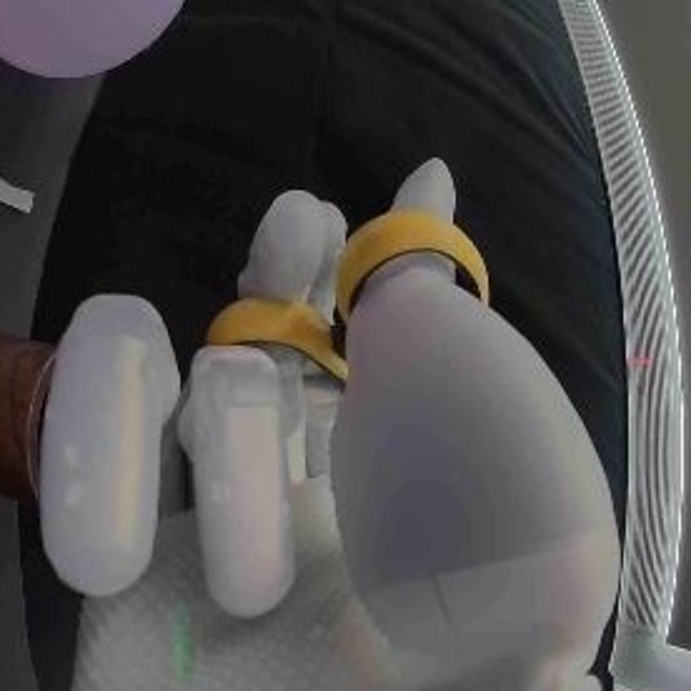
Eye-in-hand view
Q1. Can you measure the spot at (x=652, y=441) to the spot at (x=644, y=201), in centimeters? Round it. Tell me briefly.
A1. The distance from the spot at (x=652, y=441) to the spot at (x=644, y=201) is 79 centimeters.

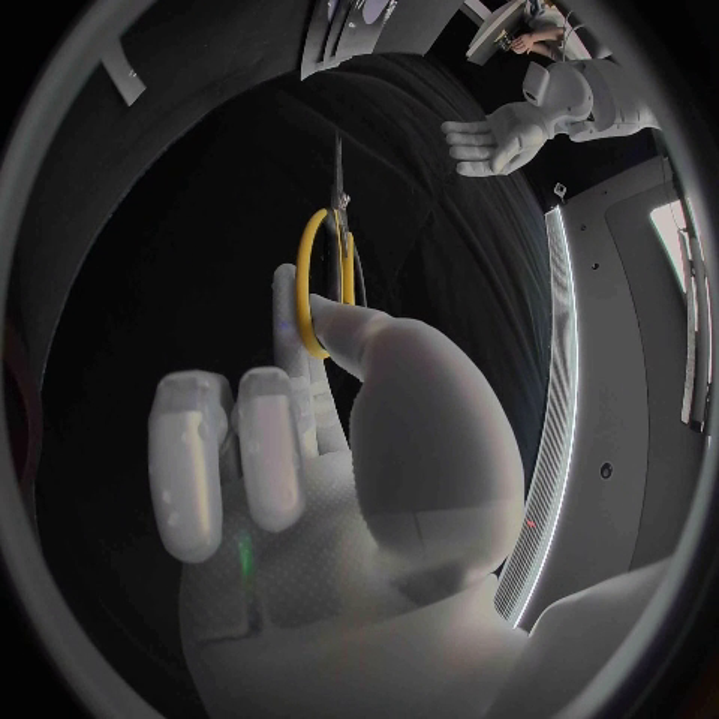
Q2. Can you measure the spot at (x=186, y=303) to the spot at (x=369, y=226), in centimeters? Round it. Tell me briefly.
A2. The distance from the spot at (x=186, y=303) to the spot at (x=369, y=226) is 48 centimeters.

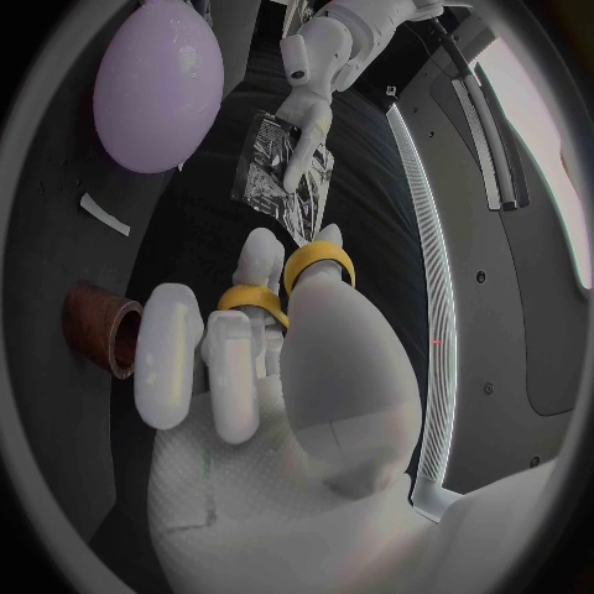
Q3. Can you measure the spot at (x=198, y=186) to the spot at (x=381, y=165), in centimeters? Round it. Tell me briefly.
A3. The distance from the spot at (x=198, y=186) to the spot at (x=381, y=165) is 146 centimeters.

